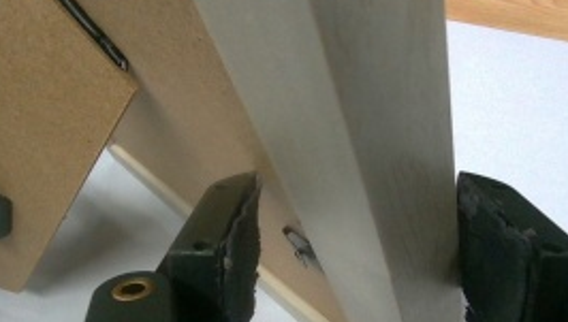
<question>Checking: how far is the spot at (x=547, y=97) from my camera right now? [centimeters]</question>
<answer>Roughly 24.6 cm from the viewpoint.</answer>
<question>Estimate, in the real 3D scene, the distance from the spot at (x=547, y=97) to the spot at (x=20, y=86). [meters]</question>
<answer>0.248 m or so.</answer>
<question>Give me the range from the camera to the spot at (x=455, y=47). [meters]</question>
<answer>I'd estimate 0.303 m.</answer>
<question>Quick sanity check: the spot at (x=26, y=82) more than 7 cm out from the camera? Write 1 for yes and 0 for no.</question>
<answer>1</answer>
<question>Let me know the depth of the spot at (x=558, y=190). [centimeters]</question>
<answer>19.9 cm.</answer>
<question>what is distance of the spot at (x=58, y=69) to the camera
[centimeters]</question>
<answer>Close to 16.0 cm.</answer>
